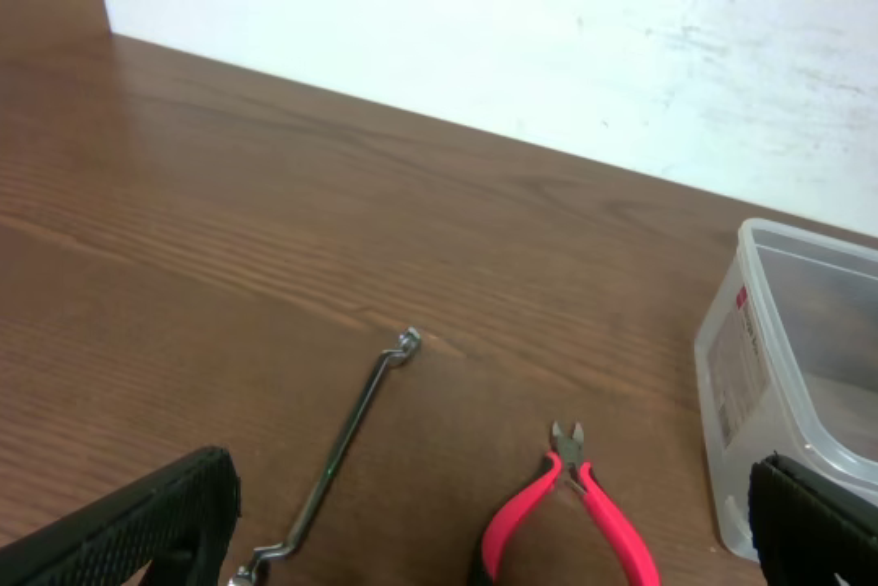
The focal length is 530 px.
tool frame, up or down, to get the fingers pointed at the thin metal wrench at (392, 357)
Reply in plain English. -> Move the gripper down.
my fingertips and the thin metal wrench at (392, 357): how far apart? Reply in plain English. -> approx 23 centimetres
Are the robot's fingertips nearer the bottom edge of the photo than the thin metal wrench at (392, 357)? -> Yes.
